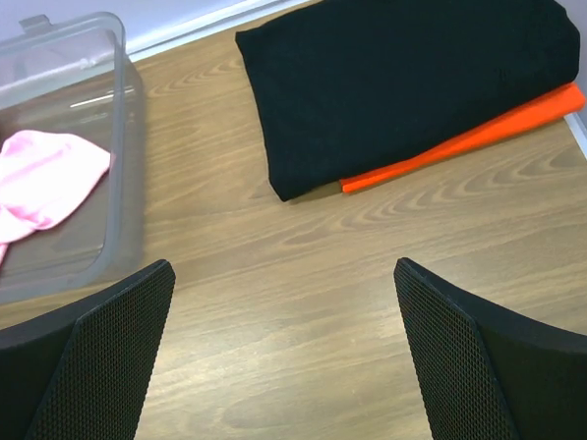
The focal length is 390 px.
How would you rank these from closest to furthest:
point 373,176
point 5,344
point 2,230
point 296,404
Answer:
point 5,344 < point 296,404 < point 373,176 < point 2,230

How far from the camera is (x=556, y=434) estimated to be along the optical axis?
61mm

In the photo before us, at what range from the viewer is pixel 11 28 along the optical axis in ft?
1.595

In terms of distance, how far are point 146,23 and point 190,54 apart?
3.30 inches

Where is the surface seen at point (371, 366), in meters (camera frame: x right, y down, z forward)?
(0.065, 0.124, 0.325)

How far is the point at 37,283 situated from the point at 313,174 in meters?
0.254

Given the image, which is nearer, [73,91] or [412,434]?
[412,434]

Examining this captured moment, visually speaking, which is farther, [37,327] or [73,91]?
[73,91]

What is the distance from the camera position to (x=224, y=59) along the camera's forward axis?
0.480m

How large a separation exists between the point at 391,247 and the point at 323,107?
0.494ft

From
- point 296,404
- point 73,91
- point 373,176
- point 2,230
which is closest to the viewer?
point 296,404

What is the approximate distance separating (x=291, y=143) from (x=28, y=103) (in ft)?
1.352

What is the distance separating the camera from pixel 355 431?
0.312 metres

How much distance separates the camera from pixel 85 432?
3.56 inches

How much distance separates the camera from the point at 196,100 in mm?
468

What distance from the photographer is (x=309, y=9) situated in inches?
16.80

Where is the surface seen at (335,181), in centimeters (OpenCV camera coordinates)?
(4.0, -3.7, 36.7)

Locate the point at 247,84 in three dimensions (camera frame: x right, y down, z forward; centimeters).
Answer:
(-5.4, -15.9, 45.8)

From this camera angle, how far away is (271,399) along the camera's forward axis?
335mm

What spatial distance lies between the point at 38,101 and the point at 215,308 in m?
0.406

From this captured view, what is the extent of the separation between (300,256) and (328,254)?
27 mm

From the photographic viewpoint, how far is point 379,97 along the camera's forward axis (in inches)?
14.37

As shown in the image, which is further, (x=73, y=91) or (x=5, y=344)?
(x=73, y=91)
